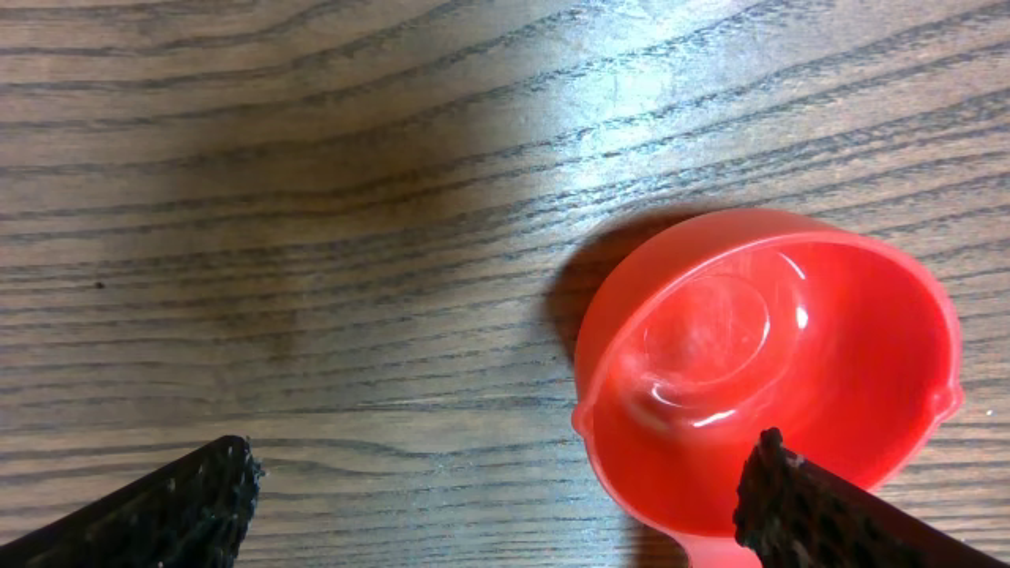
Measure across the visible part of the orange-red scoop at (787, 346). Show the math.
True size ≈ 6.2 cm
Opposite edges: (597, 474), (916, 261)
Size in the image = √((916 − 597)² + (474 − 261)²) = 384 px
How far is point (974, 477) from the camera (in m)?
0.13
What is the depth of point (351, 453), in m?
0.12
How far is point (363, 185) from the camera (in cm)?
10.6
